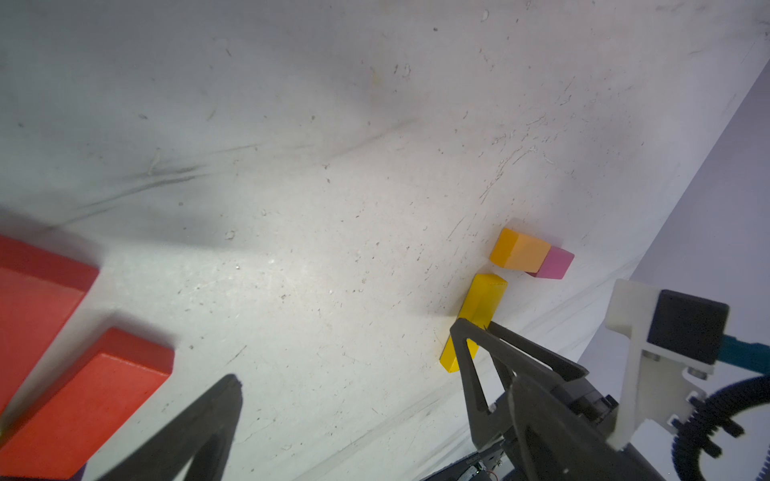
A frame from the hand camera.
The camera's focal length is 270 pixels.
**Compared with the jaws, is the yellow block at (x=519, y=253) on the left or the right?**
right

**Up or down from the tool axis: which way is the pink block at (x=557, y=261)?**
down

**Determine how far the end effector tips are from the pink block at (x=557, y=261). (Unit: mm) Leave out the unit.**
250

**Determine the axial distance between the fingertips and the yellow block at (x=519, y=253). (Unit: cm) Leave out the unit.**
13.3

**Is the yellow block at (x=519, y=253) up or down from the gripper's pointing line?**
down

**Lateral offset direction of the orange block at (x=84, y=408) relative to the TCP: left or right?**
left

